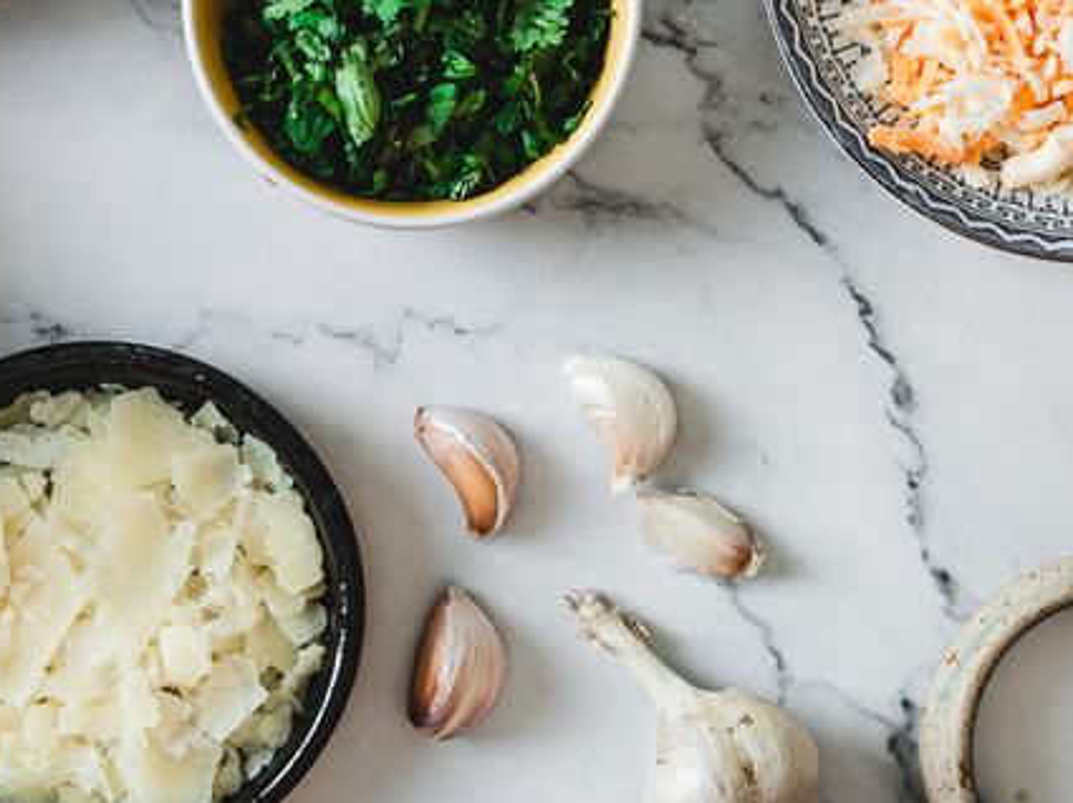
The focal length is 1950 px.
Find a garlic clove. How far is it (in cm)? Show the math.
Location: (455, 667)
Opposite edges: (443, 738), (468, 594)
Apparent span = √((468 − 443)² + (738 − 594)²) = 146 px
Physical span ≈ 3.3 cm
Depth = focal length × physical span ÷ apparent span = 1950 × 3.3 ÷ 146 = 44.1 cm
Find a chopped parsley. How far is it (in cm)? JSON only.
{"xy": [417, 8], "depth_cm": 40.6}
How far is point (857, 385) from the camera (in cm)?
44.9
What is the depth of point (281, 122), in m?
0.42
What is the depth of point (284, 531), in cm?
42.7
